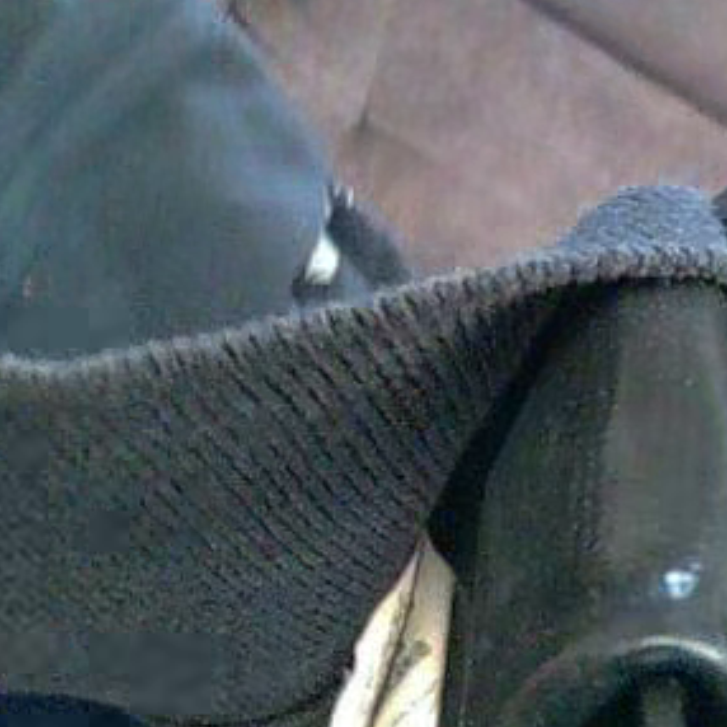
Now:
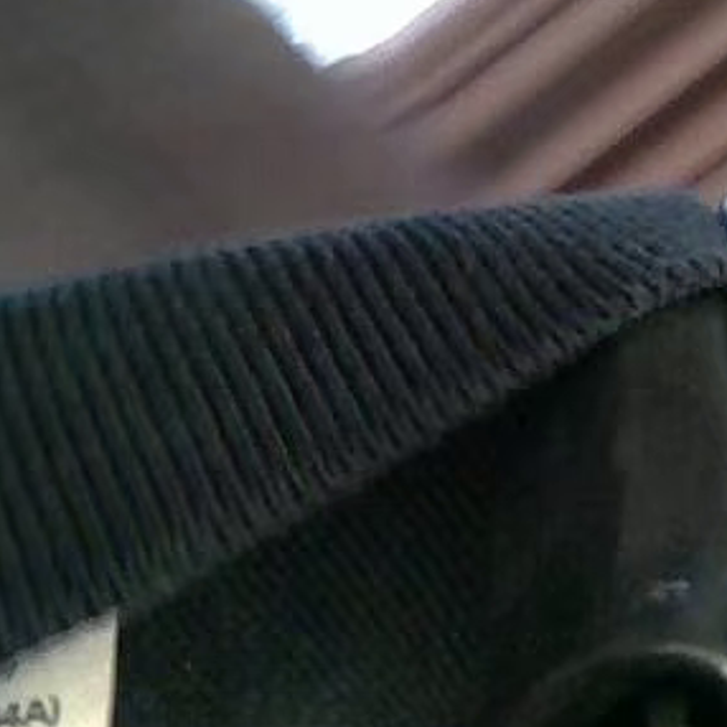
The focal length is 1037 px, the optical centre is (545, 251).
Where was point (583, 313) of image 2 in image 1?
moved
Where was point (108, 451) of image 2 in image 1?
on the gripper
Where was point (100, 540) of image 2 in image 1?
on the gripper
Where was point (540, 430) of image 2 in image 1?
on the gripper
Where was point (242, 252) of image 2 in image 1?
on the gripper
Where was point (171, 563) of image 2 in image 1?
on the gripper
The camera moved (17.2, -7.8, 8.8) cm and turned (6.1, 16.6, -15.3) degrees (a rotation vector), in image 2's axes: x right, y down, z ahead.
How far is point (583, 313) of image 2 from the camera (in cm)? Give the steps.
Match in image 1: it moved, so can't triangulate
Depth ≈ 6.8 cm
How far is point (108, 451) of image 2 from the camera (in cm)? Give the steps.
Match in image 1: it moves with the camera, so can't triangulate
Depth ≈ 6.7 cm
